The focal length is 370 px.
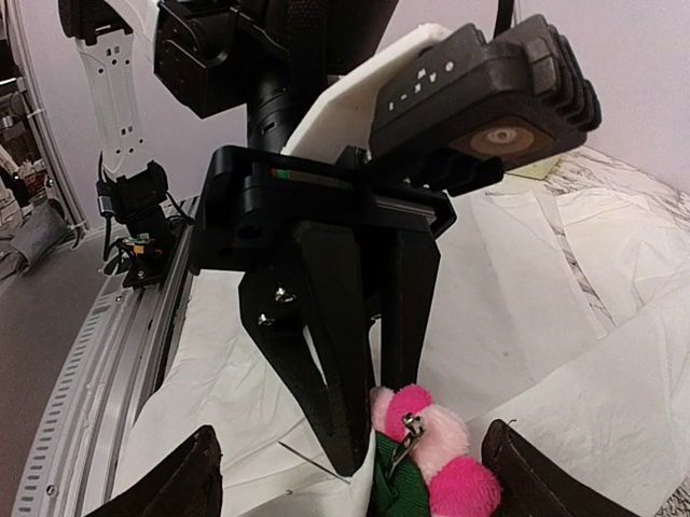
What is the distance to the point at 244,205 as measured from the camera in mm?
101

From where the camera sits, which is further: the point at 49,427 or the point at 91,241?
the point at 91,241

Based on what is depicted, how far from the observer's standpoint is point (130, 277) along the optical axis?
45.3 cm

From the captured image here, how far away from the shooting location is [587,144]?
586 mm

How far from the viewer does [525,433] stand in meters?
0.177

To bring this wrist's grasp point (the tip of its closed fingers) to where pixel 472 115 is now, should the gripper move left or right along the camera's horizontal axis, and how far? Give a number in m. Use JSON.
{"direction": "right", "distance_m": 0.023}

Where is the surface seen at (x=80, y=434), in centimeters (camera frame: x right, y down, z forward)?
(-23.9, 16.0, 24.3)

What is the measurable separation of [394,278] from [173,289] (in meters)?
0.385

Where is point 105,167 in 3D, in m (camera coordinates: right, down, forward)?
(-0.316, -0.117, 0.401)

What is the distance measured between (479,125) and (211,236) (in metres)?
0.087

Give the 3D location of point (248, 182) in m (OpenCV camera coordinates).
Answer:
(-0.029, -0.022, 0.104)

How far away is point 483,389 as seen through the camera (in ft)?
0.698

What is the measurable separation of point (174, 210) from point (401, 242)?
637mm

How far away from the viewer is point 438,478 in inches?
3.00

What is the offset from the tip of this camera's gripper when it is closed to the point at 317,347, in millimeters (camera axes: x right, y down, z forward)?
(-10, -26, 11)

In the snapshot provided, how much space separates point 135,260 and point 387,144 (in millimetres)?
497

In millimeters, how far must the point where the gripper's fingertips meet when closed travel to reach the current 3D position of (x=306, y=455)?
119

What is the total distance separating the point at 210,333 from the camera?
0.314m

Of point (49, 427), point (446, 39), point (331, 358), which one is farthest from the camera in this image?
point (49, 427)

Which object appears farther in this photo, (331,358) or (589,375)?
(589,375)

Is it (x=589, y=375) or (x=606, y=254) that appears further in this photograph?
(x=606, y=254)

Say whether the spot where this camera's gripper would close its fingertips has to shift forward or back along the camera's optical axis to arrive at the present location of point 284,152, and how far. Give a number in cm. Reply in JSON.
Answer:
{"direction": "forward", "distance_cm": 2.8}

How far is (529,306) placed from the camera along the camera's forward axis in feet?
0.897

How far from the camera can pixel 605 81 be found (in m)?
0.488

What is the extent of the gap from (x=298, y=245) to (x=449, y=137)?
0.166ft

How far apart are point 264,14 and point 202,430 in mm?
172

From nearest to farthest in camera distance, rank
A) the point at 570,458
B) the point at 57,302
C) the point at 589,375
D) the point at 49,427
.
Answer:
the point at 570,458 → the point at 589,375 → the point at 49,427 → the point at 57,302
